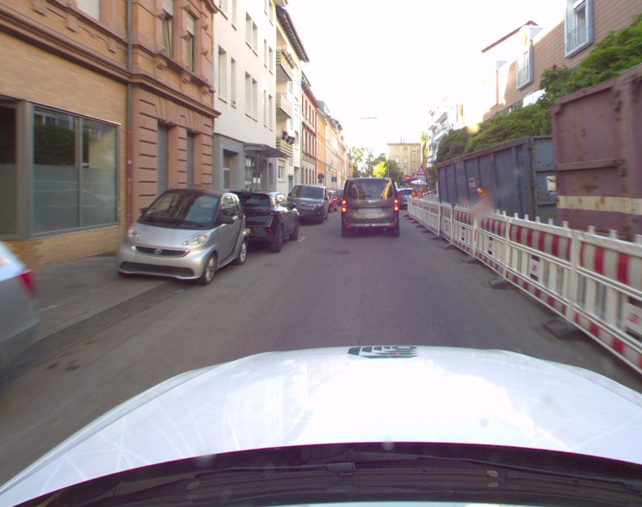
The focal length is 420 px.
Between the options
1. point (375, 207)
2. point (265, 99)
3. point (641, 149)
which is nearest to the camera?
point (641, 149)

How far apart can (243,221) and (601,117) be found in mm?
6940

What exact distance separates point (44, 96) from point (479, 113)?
37338mm

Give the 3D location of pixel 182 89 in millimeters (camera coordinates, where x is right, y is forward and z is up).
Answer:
(-4059, 12548, 4818)

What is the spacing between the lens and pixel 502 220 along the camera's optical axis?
663cm

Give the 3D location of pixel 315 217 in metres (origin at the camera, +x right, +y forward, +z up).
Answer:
(-0.16, 19.34, 1.66)

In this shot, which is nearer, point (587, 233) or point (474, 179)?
point (587, 233)

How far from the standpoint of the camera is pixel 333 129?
66.8 meters

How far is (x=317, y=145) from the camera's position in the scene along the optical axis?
48401mm

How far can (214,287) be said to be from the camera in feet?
23.3

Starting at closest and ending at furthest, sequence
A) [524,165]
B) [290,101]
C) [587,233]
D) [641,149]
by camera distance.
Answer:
[641,149]
[587,233]
[524,165]
[290,101]

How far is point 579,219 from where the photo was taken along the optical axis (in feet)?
15.2

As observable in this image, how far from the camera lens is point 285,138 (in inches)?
1081

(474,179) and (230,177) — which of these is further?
(230,177)

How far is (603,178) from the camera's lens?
13.5 ft

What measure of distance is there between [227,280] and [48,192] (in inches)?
150

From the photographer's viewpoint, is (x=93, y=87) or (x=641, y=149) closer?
(x=641, y=149)

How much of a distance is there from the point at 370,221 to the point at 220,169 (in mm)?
6464

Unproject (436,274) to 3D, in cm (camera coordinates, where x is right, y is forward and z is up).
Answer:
(205, 730, -36)

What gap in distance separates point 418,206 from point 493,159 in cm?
1117

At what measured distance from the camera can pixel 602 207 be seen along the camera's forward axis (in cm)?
420

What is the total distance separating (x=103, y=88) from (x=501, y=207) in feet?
29.3

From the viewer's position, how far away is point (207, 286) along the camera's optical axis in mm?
7194
